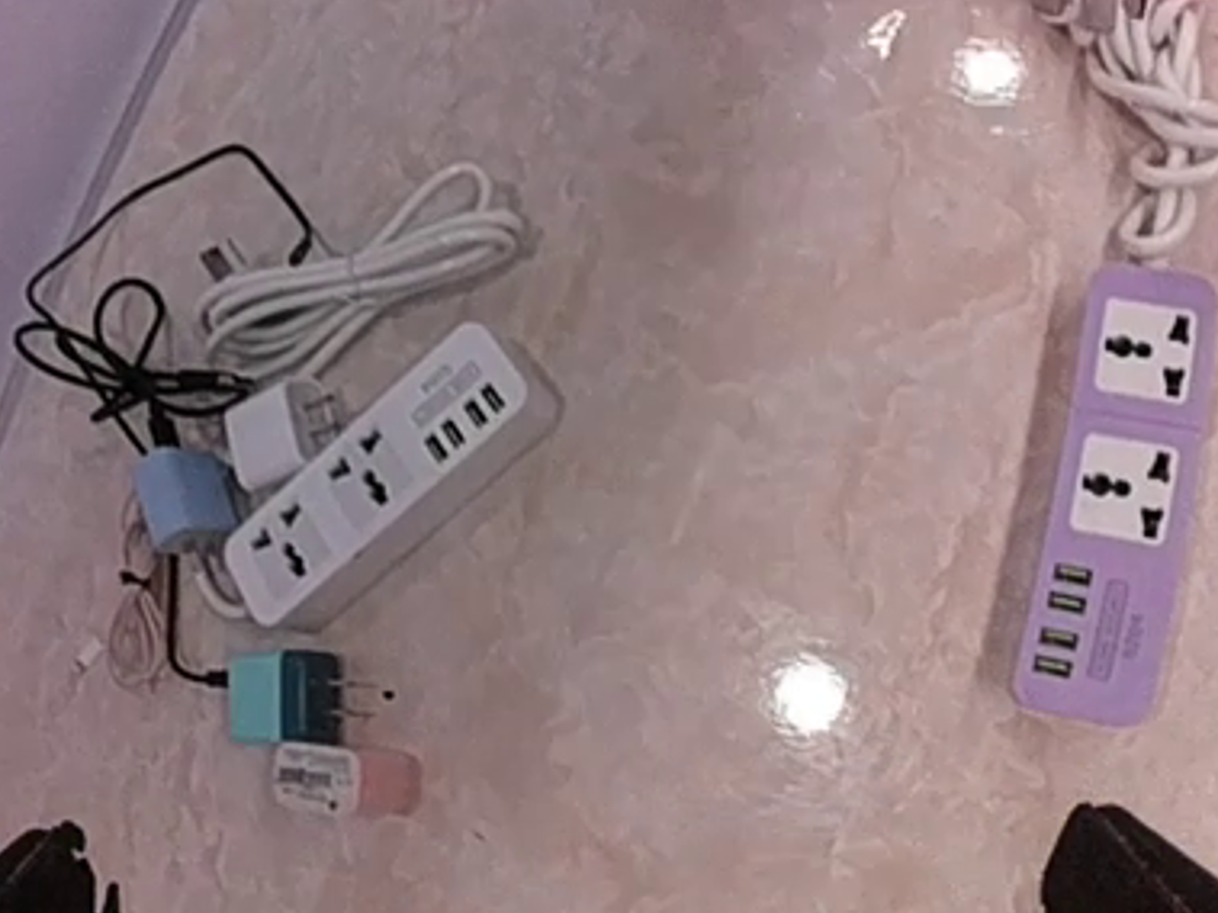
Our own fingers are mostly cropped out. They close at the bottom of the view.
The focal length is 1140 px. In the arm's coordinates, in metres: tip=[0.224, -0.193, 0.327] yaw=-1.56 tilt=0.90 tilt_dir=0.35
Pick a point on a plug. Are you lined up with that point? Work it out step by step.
Plug: at (284, 692)
Spot straight below the gripper: (920, 773)
Gap right in the image ≈ -0.254 m
Gap up in the image ≈ 0.040 m
Image right, in the arm's axes = (cos(yaw), sin(yaw)) = (cos(-1.56), sin(-1.56)) = (0.011, -1.000)
Image up, in the arm's axes = (-sin(yaw), cos(yaw)) = (1.000, 0.011)
Move = gap right × image right + gap up × image up = -0.254 × (0.011, -1.000) + 0.040 × (1.000, 0.011) = (0.037, 0.254) m
Goal = tip + move = (0.224, -0.193) + (0.037, 0.254) = (0.261, 0.061) m
Length of the move = √(0.037² + 0.254²) = 0.257 m
Lined up (within 0.02 m)? 0.257 ≥ 0.02, so no
